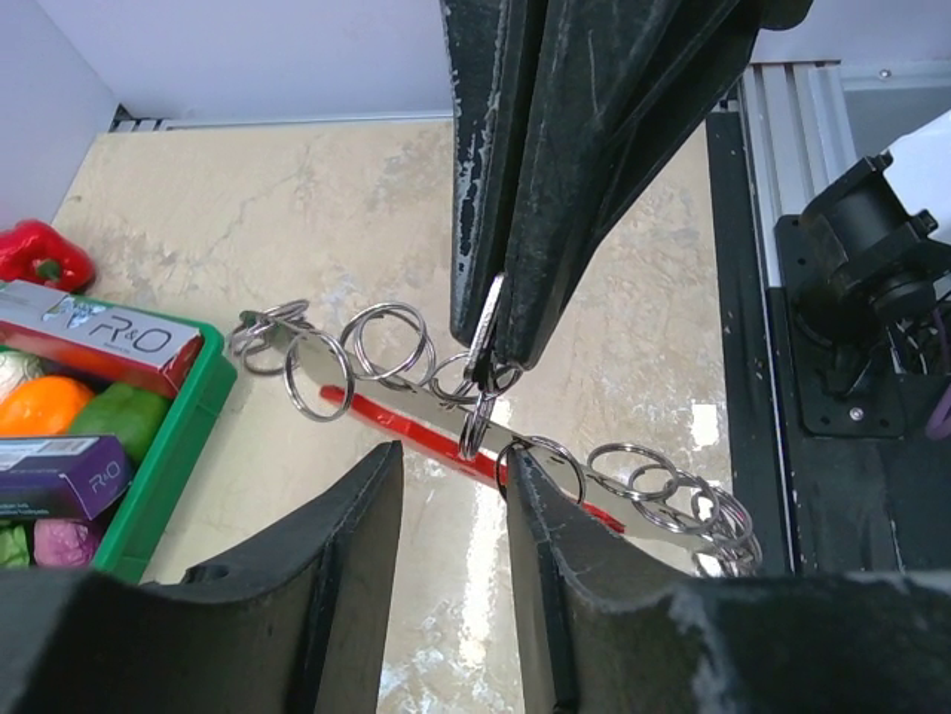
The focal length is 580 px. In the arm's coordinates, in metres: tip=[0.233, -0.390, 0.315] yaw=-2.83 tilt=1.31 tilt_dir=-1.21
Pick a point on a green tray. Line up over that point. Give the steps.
Green tray: pixel (146, 506)
Where the gripper would land: (538, 583)
Gap right in the picture: about -0.293 m
Gap up in the picture: about 0.053 m
Picture right, in the arm's axes = (cos(yaw), sin(yaw)) = (cos(-2.83), sin(-2.83)) = (-0.952, -0.307)
Picture up, in the arm's axes = (-sin(yaw), cos(yaw)) = (0.307, -0.952)
Move = gap right * picture right + gap up * picture up = -0.293 * (-0.952, -0.307) + 0.053 * (0.307, -0.952) = (0.295, 0.039) m
New position = tip + move = (0.233, -0.390) + (0.295, 0.039) = (0.528, -0.351) m
Distance to move = sqrt(0.295^2 + 0.039^2) = 0.298 m
Lined up before moving (within 0.02 m)? 0.298 >= 0.02, so no
